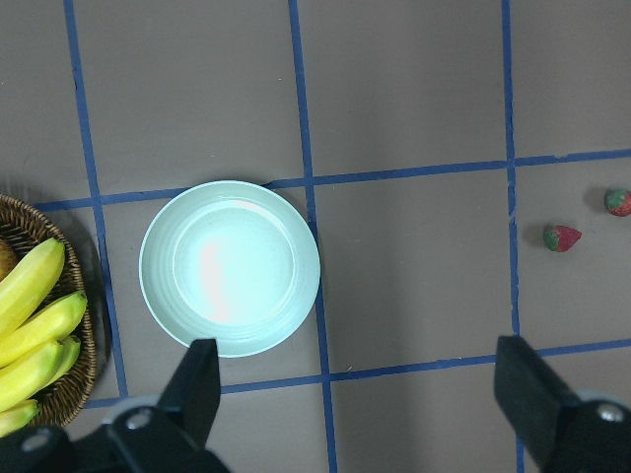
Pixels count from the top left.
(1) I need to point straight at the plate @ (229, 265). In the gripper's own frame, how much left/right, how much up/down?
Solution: 126 mm left, then 71 mm down
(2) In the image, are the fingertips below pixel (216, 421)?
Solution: no
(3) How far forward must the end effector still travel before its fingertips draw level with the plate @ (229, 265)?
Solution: 354 mm
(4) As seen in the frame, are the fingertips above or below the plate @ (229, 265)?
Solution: below
